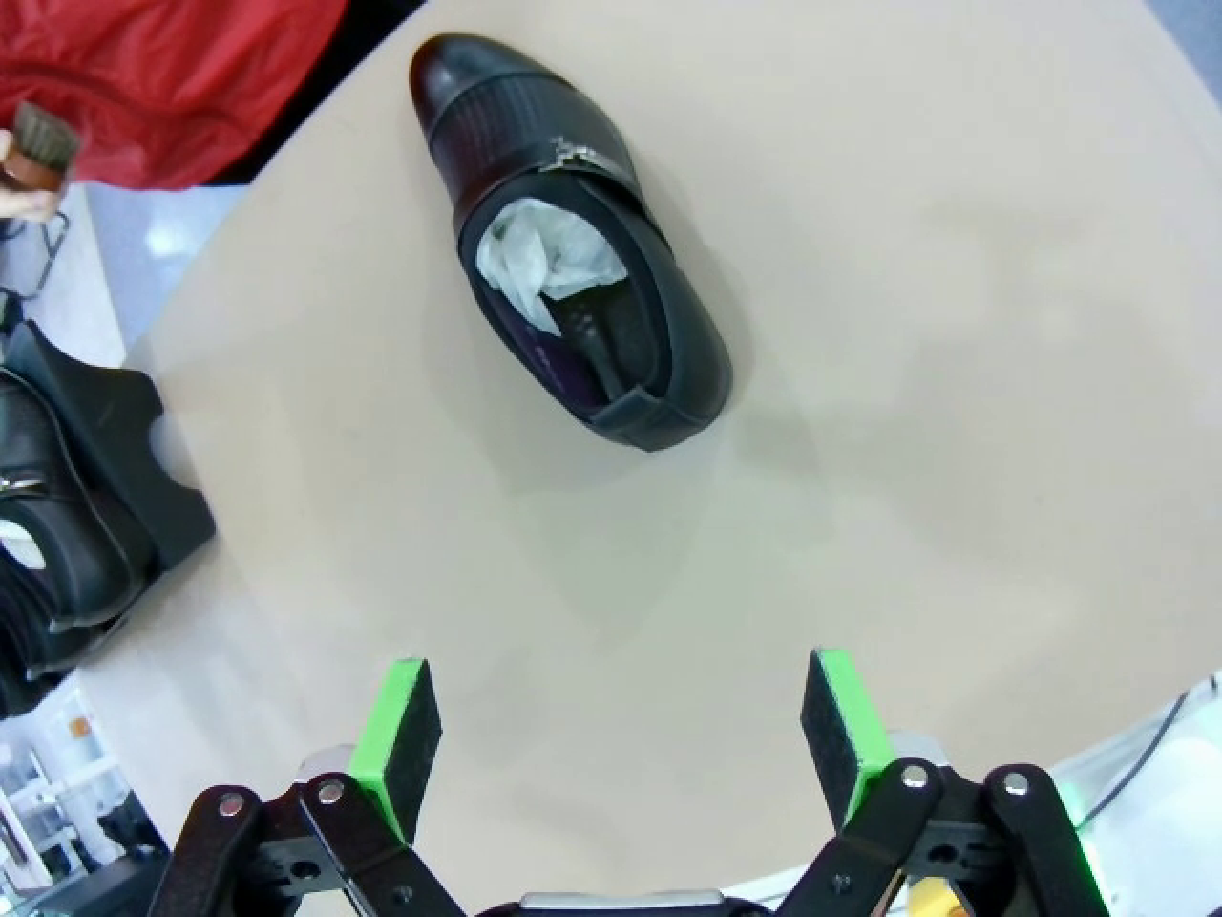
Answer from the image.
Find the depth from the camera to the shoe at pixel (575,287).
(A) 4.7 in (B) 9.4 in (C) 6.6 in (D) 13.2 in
D
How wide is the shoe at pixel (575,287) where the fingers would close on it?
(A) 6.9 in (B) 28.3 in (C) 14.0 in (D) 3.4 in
D
